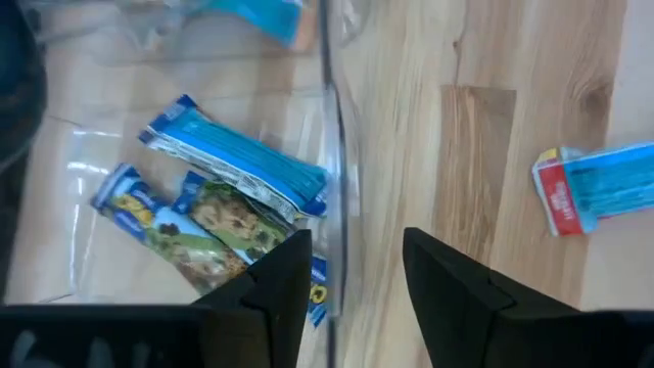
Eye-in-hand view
From where the picture was taken, the blue bar wrapper at pixel 282,182 is about 19 centimetres away.
The left/right displacement of the blue bar wrapper at pixel 282,182 relative to the tool tip is 4 centimetres to the left.
